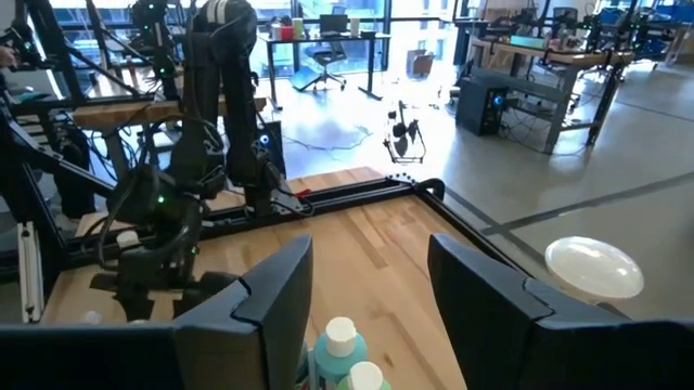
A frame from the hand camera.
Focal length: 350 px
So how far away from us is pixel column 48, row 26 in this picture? Roughly 53.3in from the viewpoint.
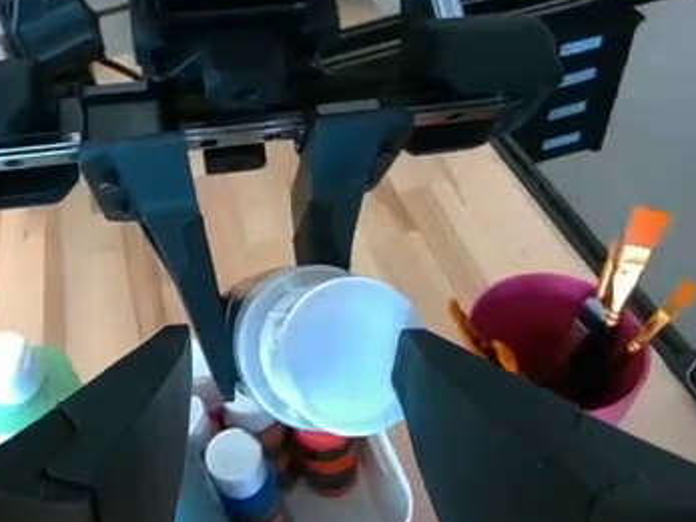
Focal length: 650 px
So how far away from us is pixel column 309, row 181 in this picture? Roughly 7.4in from the viewpoint.
